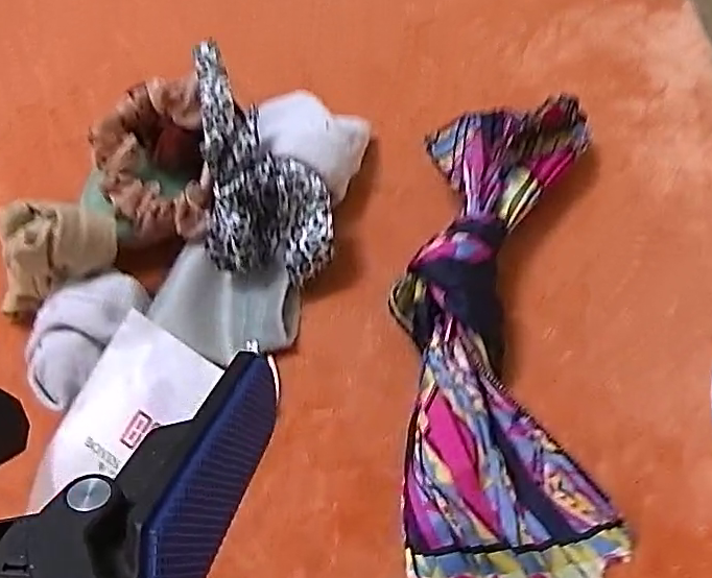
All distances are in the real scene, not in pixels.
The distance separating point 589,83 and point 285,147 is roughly 15.7 cm.
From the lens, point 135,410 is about 24.0 cm away.
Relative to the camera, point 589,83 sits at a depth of 30.1 cm.
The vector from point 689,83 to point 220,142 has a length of 23.6 cm.
